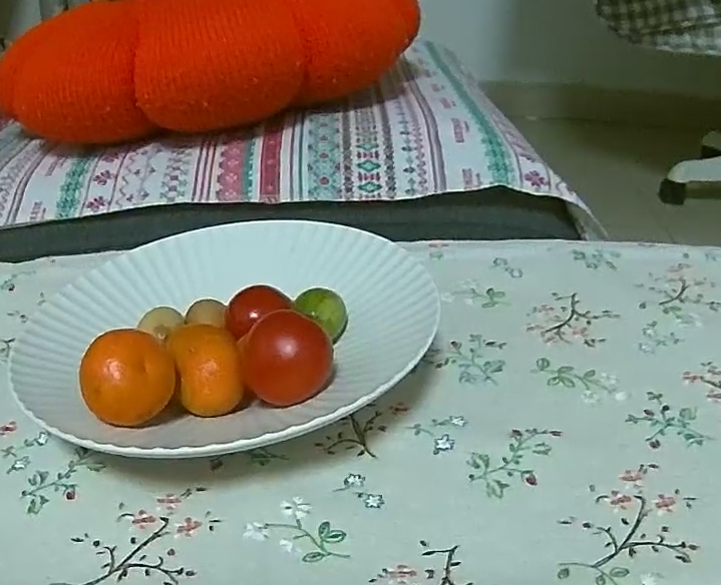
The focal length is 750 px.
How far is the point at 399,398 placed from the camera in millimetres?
363

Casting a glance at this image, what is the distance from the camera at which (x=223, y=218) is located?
20.10 inches

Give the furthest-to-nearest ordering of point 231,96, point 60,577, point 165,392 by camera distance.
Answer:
point 231,96
point 165,392
point 60,577

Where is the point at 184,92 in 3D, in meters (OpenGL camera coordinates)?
(-0.120, 0.145, -0.508)

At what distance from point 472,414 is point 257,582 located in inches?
5.40

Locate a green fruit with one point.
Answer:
[322, 310]

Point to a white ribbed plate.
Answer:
(96, 335)

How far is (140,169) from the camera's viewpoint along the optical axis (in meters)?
0.536

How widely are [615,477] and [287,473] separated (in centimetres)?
14.4

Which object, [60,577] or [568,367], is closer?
[60,577]

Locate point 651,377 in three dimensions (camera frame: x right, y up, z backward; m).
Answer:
(0.153, -0.039, -0.371)

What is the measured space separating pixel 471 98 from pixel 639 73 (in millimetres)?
1453

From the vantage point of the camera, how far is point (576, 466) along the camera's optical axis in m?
0.313

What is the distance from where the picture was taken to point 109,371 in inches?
11.68

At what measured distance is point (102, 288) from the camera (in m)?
0.410

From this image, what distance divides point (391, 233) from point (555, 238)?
0.118 metres

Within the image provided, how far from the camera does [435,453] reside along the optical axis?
0.326 meters

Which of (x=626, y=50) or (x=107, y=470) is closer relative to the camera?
(x=107, y=470)

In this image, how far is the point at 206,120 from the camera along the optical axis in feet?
1.739

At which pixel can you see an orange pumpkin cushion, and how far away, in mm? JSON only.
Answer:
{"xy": [208, 44], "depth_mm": 502}

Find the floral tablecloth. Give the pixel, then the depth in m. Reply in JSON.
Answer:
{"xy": [648, 465], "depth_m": 0.311}
